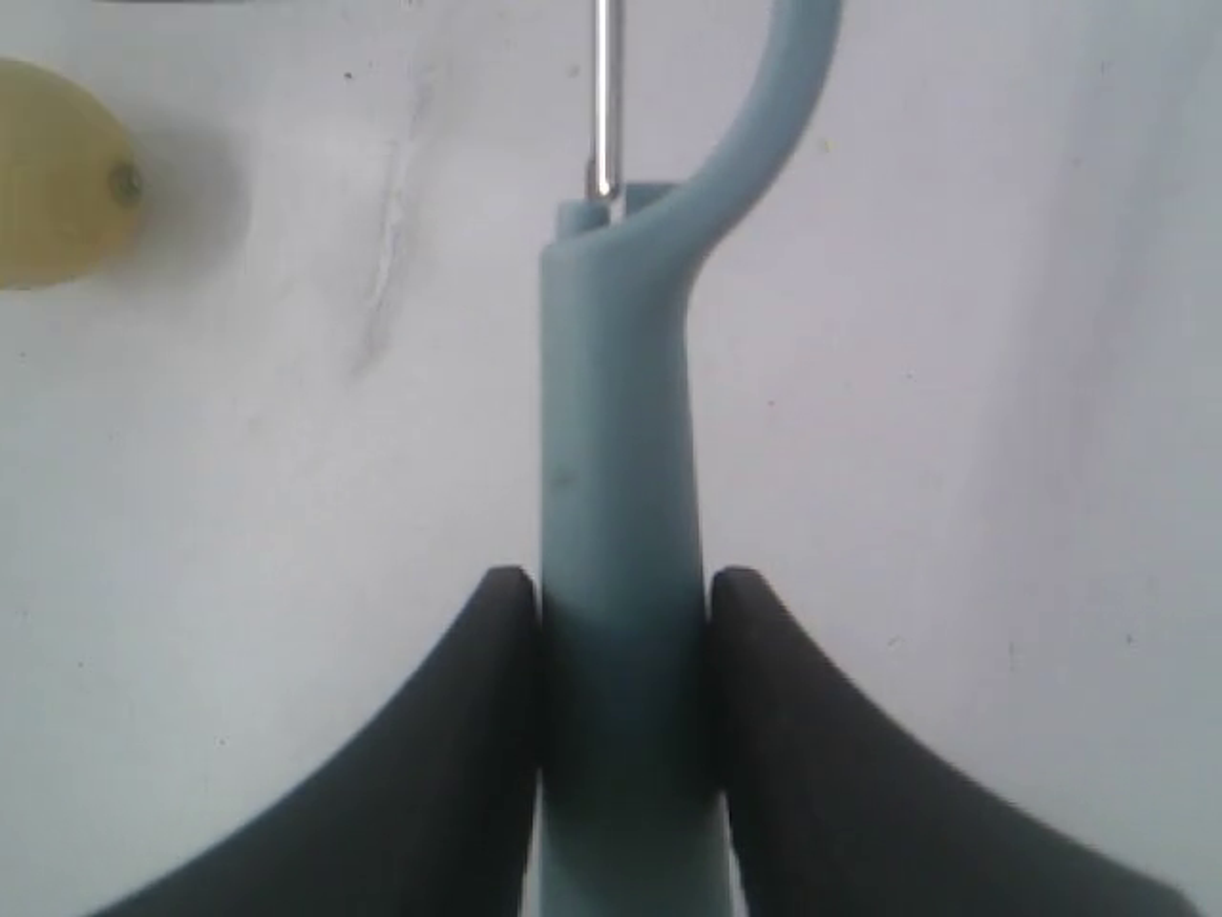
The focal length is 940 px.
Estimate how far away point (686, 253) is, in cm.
11.6
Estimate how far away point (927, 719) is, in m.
0.234
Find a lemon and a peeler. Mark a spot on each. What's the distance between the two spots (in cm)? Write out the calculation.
Lemon: at (58, 170), depth ≈ 22.3 cm
Peeler: at (617, 440), depth ≈ 10.9 cm
Difference in the image plane ≈ 14.4 cm
Depth difference = 22.3 - 10.9 = 11.4 cm
Distance = sqrt(difference in the image plane^2 + depth difference^2) = sqrt(14.4^2 + 11.4^2) = 18.4 cm
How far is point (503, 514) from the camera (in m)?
0.252
